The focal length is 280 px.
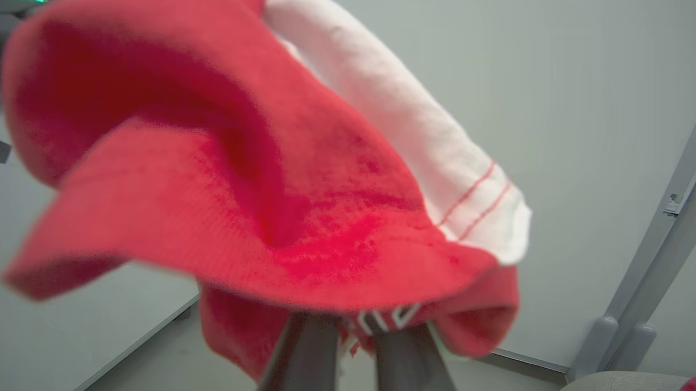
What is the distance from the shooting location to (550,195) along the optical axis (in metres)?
0.510

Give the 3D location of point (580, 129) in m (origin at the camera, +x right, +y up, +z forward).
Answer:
(0.394, 0.111, 0.463)

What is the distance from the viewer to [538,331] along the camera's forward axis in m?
0.599

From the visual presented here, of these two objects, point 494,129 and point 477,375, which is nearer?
point 494,129

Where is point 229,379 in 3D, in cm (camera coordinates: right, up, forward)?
(-26.9, -41.9, 62.0)

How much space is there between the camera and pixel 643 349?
522 millimetres

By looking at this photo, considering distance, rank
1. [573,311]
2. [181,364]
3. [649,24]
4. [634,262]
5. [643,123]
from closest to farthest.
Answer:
[649,24], [643,123], [634,262], [573,311], [181,364]

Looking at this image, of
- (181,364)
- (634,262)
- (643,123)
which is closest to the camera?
(643,123)

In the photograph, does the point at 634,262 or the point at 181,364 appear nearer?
the point at 634,262

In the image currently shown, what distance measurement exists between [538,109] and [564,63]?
7.7cm

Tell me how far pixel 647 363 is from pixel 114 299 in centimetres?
109.8

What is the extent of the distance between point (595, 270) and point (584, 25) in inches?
17.10

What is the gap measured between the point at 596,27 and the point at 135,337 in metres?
1.050

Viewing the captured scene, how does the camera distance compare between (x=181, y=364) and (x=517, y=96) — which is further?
(x=181, y=364)

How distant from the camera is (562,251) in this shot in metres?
0.533

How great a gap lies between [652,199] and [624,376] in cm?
31.2

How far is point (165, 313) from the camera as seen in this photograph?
67.0 cm

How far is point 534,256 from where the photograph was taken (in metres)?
0.553

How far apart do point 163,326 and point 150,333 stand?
0.039 metres

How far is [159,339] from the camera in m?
0.703

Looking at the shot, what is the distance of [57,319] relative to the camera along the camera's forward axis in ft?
1.491

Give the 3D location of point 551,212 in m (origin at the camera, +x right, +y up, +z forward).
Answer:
(0.382, -0.032, 0.519)

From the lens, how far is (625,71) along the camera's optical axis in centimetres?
41.5
